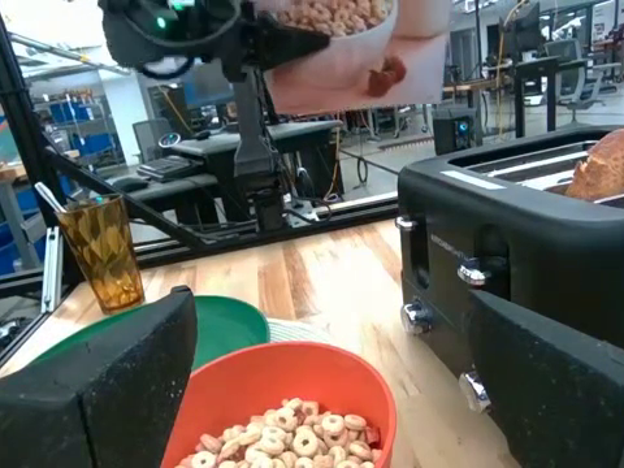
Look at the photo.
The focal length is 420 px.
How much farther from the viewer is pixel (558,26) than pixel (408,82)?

393.1 cm

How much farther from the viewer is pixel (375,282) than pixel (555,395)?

48.2 cm

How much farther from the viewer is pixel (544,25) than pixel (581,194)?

410.4 cm

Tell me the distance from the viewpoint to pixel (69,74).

412.8 cm

